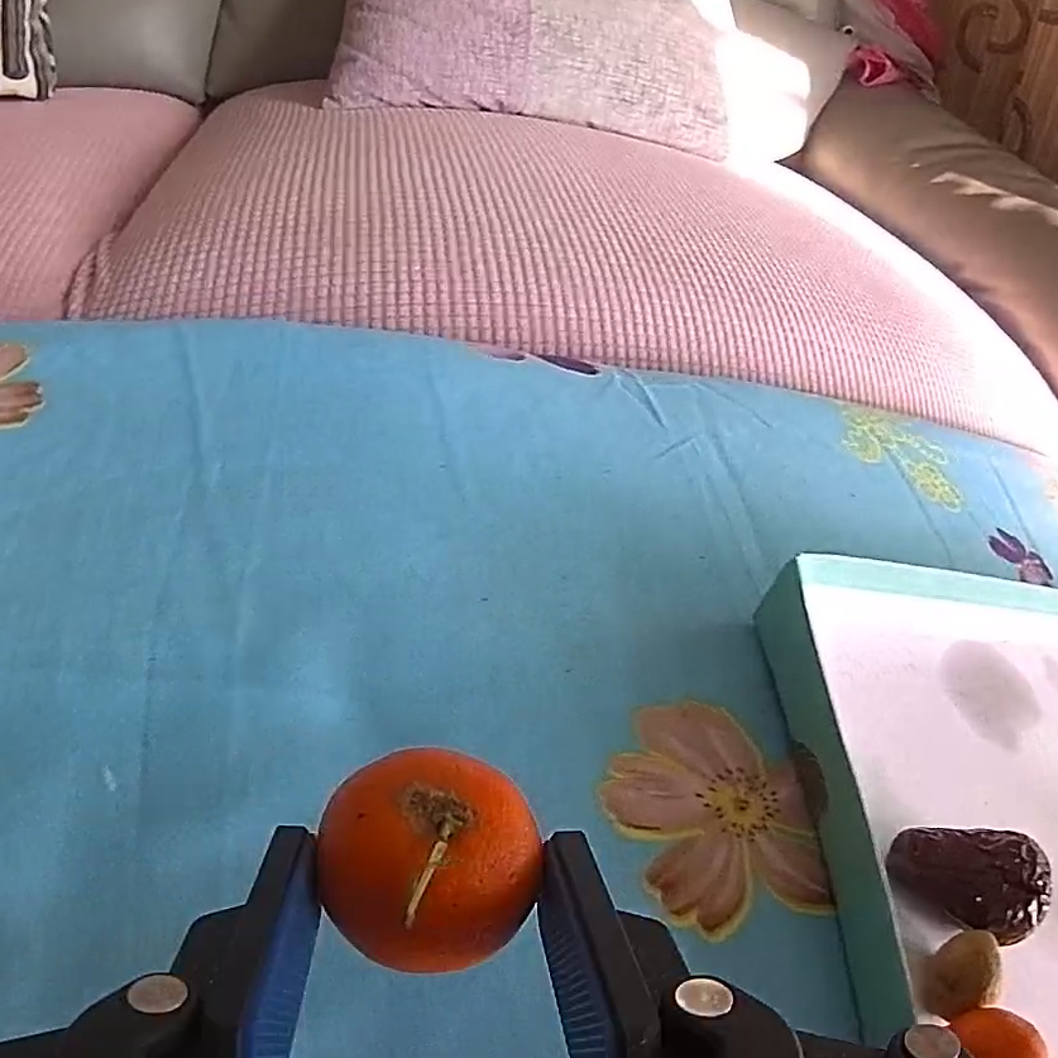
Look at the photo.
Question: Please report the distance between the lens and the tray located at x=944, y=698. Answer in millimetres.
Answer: 238 mm

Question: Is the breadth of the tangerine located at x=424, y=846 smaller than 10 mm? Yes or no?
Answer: no

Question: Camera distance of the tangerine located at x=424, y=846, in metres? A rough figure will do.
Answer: 0.11 m

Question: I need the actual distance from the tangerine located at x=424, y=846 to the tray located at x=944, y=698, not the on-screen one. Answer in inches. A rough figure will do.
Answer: 9 in

